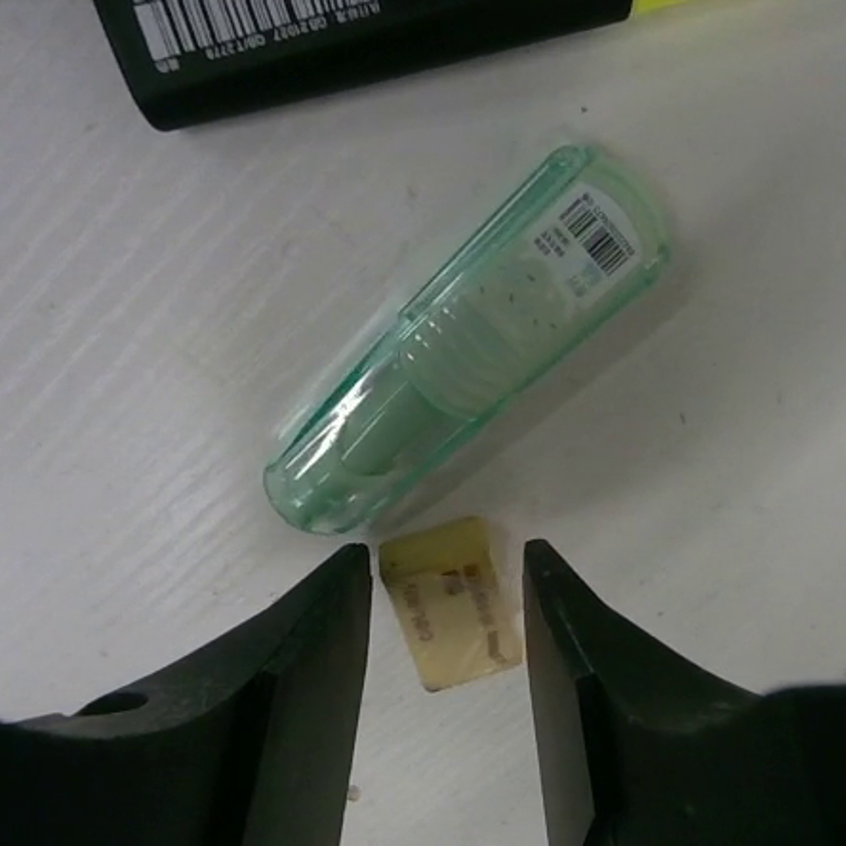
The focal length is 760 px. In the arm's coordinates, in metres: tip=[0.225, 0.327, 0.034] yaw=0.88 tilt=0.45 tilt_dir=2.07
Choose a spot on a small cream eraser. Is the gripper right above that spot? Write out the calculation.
Small cream eraser: at (454, 606)
Spot straight below the gripper: (445, 556)
Gap right in the picture ≈ 0.001 m
Gap up in the picture ≈ -0.011 m
Picture right, in the arm's axes = (cos(yaw), sin(yaw)) = (cos(0.88), sin(0.88)) = (0.637, 0.771)
Picture up, in the arm's axes = (-sin(yaw), cos(yaw)) = (-0.771, 0.637)
Move = gap right · picture right + gap up · picture up = 0.001 · (0.637, 0.771) + (-0.011) · (-0.771, 0.637) = (0.009, -0.006) m
Target = tip + move = (0.225, 0.327) + (0.009, -0.006) = (0.234, 0.321) m
Length of the move = √(0.009² + (-0.006)²) = 0.011 m
Lined up (within 0.02 m)? 0.011 < 0.02, so yes
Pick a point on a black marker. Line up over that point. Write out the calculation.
Black marker: at (355, 39)
Spot straight below the gripper: (445, 556)
Gap right in the picture ≈ -0.011 m
Gap up in the picture ≈ 0.091 m
Picture right, in the arm's axes = (cos(yaw), sin(yaw)) = (cos(0.88), sin(0.88)) = (0.637, 0.771)
Picture up, in the arm's axes = (-sin(yaw), cos(yaw)) = (-0.771, 0.637)
Move = gap right · picture right + gap up · picture up = -0.011 · (0.637, 0.771) + 0.091 · (-0.771, 0.637) = (-0.077, 0.049) m
Target = tip + move = (0.225, 0.327) + (-0.077, 0.049) = (0.148, 0.376) m
Length of the move = √((-0.077)² + 0.049²) = 0.091 m
Lined up already (within 0.02 m)? 0.091 ≥ 0.02, so no
